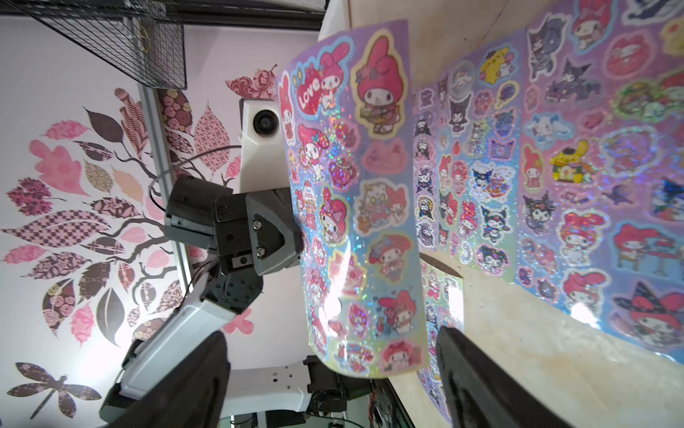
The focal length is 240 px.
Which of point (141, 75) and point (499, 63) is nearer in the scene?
point (499, 63)

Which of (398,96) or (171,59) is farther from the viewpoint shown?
(171,59)

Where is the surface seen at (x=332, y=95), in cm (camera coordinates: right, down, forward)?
(0.0, -4.4, 10.3)

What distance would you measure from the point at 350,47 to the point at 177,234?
267mm

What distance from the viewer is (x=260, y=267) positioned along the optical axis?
7.62 inches

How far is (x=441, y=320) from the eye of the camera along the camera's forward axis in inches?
10.60

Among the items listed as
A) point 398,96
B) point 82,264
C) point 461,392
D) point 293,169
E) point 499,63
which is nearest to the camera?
point 461,392

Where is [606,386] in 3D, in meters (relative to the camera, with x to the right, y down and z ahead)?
(0.155, 0.096, 0.136)

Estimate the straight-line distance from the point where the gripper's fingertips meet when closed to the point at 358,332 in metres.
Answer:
0.033

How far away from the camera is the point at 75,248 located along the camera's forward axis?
1.967 ft

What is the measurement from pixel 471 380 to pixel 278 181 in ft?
0.638

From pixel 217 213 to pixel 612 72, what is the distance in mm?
258

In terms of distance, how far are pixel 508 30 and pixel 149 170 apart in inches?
29.43

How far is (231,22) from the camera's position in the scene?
59.4 cm

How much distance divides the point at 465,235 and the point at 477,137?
0.081 meters

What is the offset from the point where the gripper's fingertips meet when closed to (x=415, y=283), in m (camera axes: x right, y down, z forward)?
(0.041, -0.013, 0.028)

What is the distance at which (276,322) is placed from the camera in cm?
78.5

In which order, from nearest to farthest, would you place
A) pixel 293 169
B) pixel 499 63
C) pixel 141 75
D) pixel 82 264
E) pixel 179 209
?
pixel 293 169 → pixel 499 63 → pixel 179 209 → pixel 141 75 → pixel 82 264

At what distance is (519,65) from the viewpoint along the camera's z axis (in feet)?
0.531

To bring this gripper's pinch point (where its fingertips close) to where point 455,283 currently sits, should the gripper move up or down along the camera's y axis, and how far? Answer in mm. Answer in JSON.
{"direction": "down", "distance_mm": 23}

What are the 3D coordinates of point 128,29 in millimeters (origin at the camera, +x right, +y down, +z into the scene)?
(-450, -359, 523)

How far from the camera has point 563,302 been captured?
0.488ft

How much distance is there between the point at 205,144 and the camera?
64.3 centimetres

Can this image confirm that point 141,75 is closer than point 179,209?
No

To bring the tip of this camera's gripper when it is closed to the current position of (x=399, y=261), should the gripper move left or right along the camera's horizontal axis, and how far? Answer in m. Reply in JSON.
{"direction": "right", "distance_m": 0.032}

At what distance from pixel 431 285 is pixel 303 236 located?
8.05 inches

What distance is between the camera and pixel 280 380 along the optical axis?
1.439 ft
